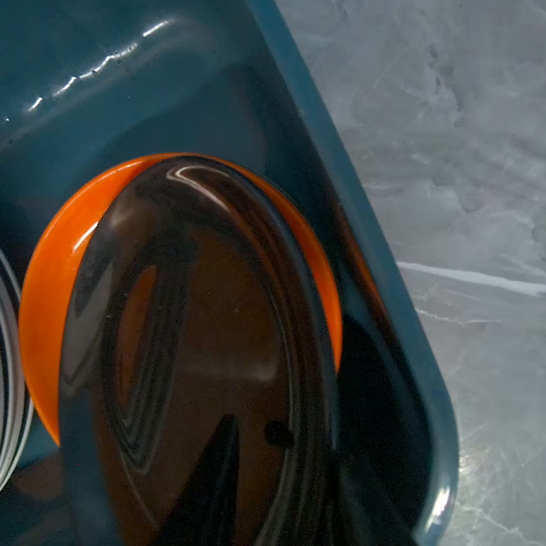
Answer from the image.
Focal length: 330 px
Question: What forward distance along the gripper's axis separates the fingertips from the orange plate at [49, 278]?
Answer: It's 2.9 inches.

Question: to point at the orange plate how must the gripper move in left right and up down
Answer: 4.3 inches to the left and 0.1 inches up.

